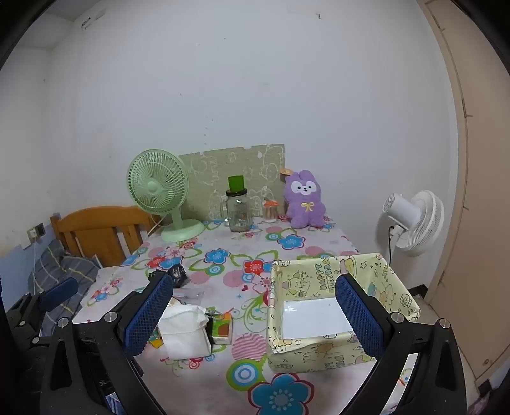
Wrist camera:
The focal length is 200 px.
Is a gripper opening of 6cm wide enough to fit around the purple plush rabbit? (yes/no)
No
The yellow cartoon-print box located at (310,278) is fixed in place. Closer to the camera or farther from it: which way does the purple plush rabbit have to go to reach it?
Closer
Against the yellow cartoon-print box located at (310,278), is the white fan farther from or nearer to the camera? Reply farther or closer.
Farther
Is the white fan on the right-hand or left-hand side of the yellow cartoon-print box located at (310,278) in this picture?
Right
